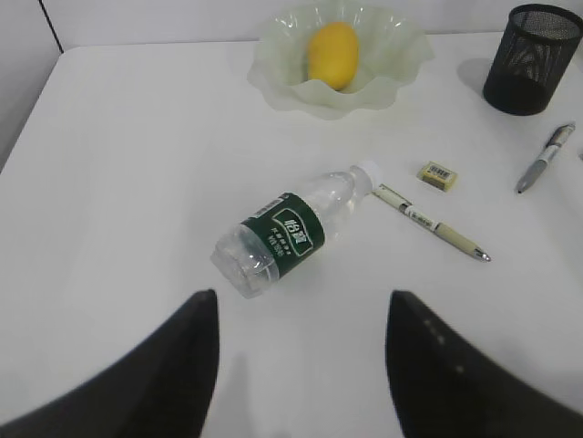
### Which of the bottle @ (286, 232) or the yellow eraser would a right-to-left scan of the image pass over second?
the bottle

### In this photo, which edge of the yellow eraser faces toward the bottle @ (286, 232): right or left?
left

